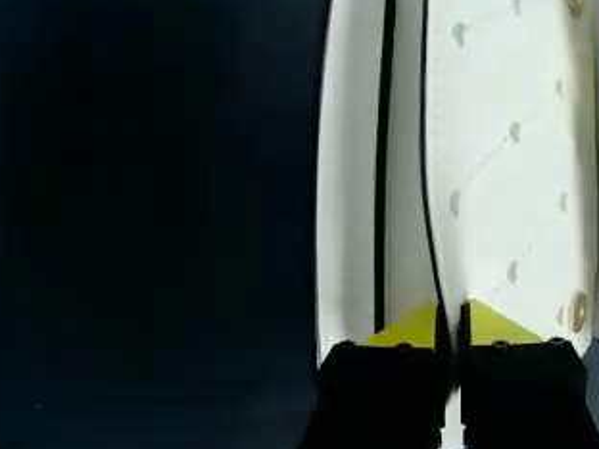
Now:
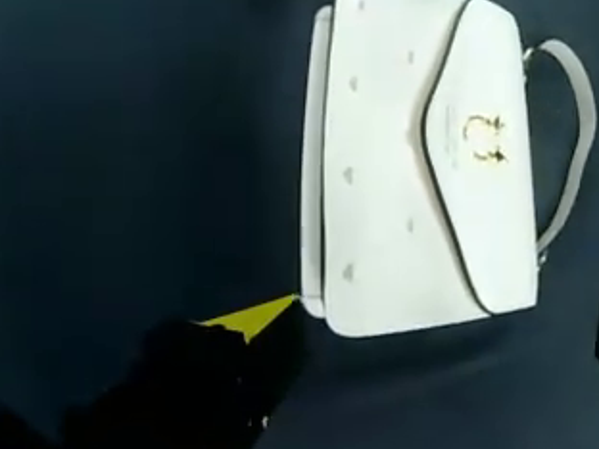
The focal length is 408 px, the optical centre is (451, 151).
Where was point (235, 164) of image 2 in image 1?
[206, 139]
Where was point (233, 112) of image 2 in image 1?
[208, 44]
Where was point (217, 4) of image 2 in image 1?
out of view
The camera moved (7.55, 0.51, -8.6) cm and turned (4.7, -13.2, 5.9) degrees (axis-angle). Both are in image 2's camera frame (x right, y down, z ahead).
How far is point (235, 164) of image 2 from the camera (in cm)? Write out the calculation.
Same point in image 1: (206, 139)
Lens distortion: too large to triangulate
Estimated depth ≈ 21.1 cm
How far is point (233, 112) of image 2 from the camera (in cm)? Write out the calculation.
Same point in image 1: (208, 44)
Lens distortion: too large to triangulate
Estimated depth ≈ 21.7 cm
